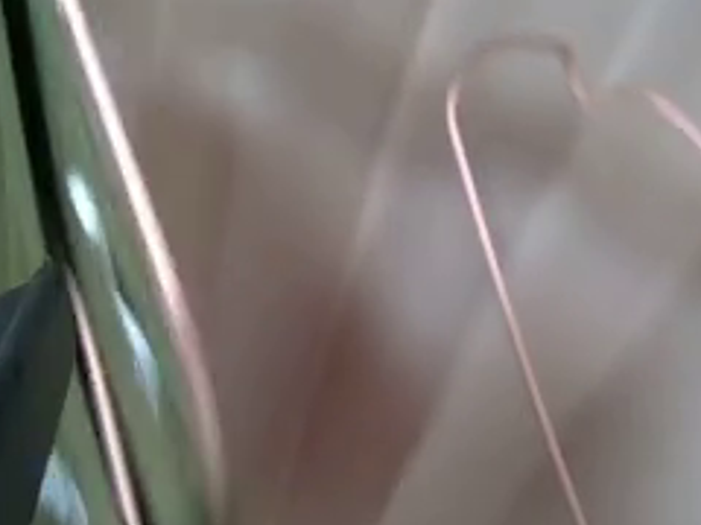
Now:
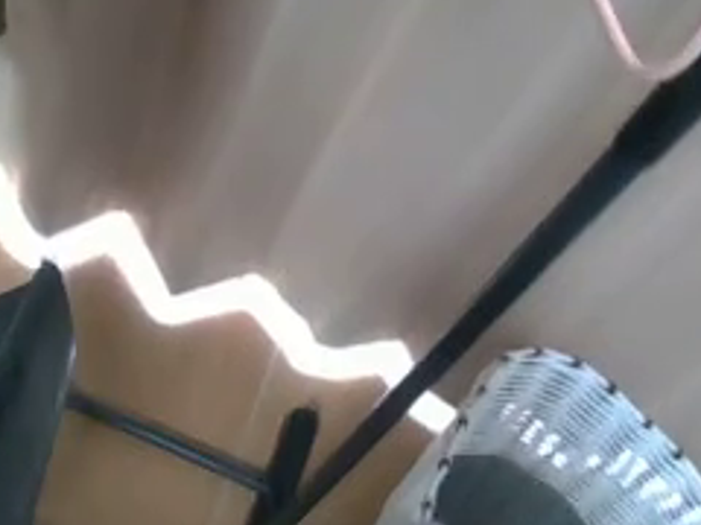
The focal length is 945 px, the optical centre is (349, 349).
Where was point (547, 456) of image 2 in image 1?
out of view
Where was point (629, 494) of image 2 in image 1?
out of view
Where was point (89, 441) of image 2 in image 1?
out of view
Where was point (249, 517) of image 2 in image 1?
out of view
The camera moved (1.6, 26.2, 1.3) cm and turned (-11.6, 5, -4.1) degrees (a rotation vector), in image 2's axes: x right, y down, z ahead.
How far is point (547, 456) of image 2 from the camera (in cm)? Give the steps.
Match in image 1: out of view, so can't triangulate
Depth by eye ≈ 78.5 cm
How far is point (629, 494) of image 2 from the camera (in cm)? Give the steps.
Match in image 1: out of view, so can't triangulate
Depth by eye ≈ 76.3 cm
